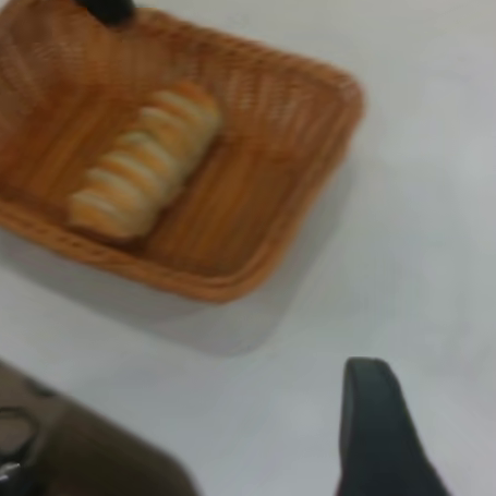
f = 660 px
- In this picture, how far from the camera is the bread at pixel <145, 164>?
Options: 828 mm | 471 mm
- 471 mm
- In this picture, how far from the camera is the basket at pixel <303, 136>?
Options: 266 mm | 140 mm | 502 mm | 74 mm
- 502 mm
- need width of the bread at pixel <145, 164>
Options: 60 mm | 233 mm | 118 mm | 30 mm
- 60 mm
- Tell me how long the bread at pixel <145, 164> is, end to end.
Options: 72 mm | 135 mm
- 135 mm
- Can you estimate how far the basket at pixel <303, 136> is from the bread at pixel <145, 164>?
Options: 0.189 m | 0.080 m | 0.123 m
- 0.123 m
